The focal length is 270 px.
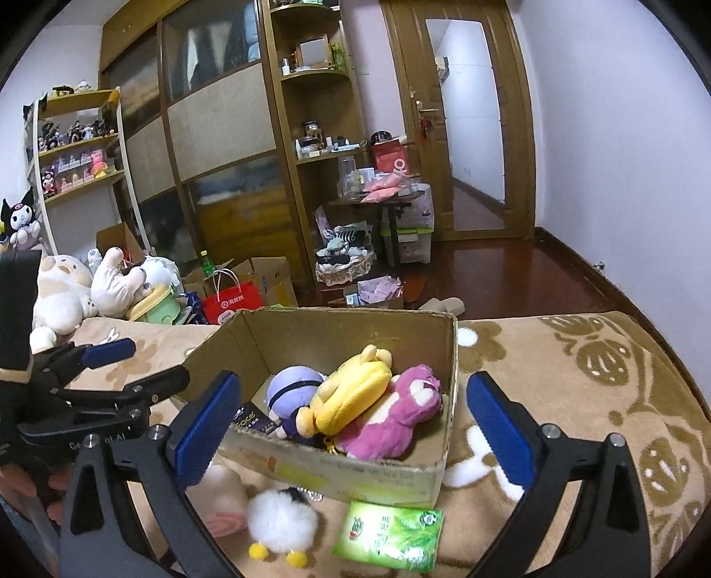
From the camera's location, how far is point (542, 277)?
1.309 metres

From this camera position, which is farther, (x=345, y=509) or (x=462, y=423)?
(x=462, y=423)

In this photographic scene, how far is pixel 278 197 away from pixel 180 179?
0.628 meters

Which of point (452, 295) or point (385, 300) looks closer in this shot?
point (385, 300)

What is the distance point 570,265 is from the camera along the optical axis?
4.294 ft

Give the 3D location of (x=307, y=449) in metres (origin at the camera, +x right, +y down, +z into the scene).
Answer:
(-0.027, 0.088, 0.139)

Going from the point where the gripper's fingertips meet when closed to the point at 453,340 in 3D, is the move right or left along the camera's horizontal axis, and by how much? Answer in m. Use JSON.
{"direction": "right", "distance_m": 0.081}

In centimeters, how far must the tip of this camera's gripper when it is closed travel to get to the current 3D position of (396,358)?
15.0

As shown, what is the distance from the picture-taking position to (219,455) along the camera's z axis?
0.246m

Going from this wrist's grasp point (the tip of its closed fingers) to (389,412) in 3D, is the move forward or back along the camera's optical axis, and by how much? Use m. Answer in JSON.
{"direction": "forward", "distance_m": 0.093}

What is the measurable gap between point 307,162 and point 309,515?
126.1 centimetres

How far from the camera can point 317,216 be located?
4.574 ft

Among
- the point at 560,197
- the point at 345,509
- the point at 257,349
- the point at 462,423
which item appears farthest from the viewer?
the point at 560,197

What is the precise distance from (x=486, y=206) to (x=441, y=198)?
363mm

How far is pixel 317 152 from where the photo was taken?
112.6 centimetres

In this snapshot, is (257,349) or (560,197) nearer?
(257,349)

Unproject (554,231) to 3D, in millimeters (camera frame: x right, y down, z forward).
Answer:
(1382, -438, 1486)

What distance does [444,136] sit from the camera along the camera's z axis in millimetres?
1500

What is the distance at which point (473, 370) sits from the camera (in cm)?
30.0

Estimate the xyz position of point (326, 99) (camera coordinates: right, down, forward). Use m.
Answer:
(-0.146, -1.038, 1.184)

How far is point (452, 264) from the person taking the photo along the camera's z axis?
1.578 metres

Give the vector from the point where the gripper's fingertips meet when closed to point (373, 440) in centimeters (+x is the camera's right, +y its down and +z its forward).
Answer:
(1.4, 8.2, 7.2)

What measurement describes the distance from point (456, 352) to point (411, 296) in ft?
3.652

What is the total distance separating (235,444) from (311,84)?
1503mm

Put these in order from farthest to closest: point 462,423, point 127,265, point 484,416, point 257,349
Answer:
point 127,265
point 257,349
point 462,423
point 484,416

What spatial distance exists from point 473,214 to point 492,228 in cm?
18.9

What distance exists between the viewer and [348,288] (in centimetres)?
122.6
